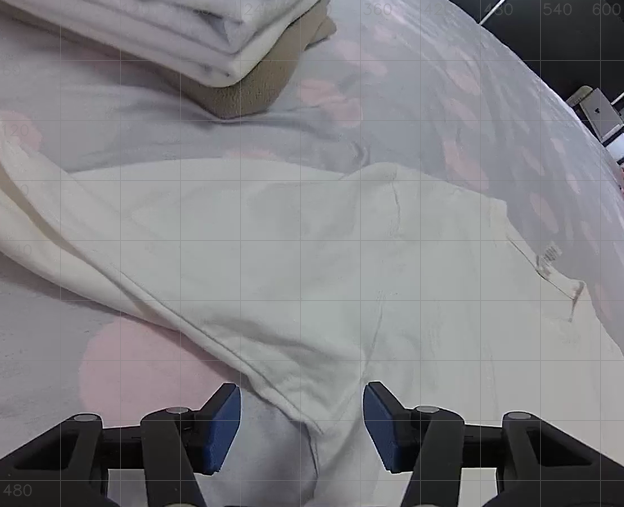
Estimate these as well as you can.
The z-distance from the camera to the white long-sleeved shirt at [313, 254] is ten inches.
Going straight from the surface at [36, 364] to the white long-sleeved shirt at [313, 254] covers six inches.
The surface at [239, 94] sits eleven inches from the camera.
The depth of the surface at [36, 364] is six inches.
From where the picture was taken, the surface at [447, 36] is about thirty-one inches away.
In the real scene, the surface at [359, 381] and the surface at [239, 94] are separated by eight inches, point to point.
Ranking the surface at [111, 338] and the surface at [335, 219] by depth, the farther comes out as the surface at [335, 219].
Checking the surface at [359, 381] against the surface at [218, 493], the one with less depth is the surface at [218, 493].
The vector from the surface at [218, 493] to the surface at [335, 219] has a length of seven inches.
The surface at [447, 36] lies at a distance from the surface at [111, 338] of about thirty-four inches.
